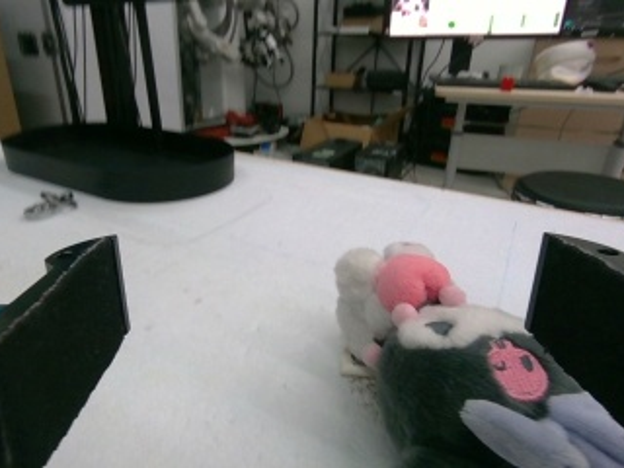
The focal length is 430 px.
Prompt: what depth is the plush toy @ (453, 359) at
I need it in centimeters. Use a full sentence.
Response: The distance from the camera to the plush toy @ (453, 359) is 12.8 cm.

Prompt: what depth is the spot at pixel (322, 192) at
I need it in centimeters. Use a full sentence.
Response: The distance from the camera to the spot at pixel (322, 192) is 41.6 cm.

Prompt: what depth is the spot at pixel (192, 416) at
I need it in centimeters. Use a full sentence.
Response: The distance from the camera to the spot at pixel (192, 416) is 16.6 cm.

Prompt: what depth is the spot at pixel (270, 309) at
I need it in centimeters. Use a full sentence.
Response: The distance from the camera to the spot at pixel (270, 309) is 23.4 cm.

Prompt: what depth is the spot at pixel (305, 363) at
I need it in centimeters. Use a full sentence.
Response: The distance from the camera to the spot at pixel (305, 363) is 19.6 cm.

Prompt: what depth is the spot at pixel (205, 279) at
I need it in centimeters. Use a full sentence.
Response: The distance from the camera to the spot at pixel (205, 279) is 25.9 cm.

